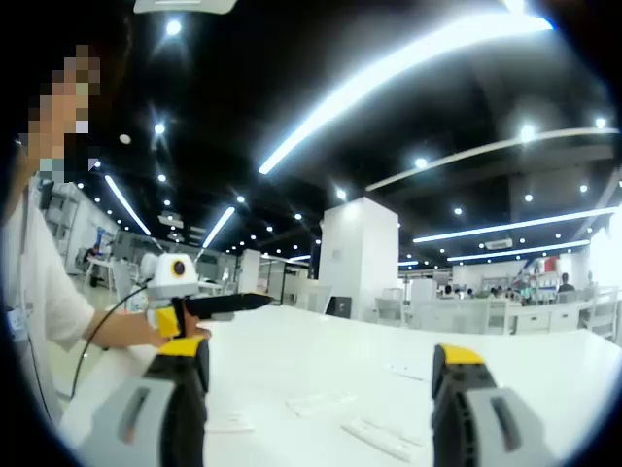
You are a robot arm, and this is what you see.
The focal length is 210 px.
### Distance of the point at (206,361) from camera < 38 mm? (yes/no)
no

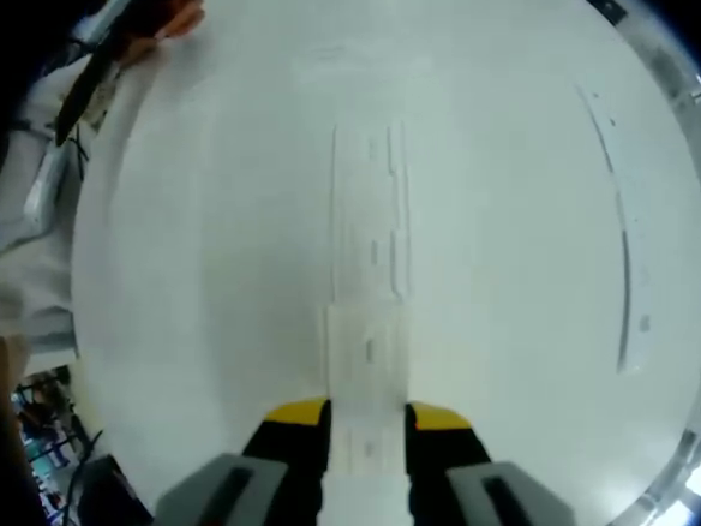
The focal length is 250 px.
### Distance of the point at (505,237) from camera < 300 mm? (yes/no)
yes

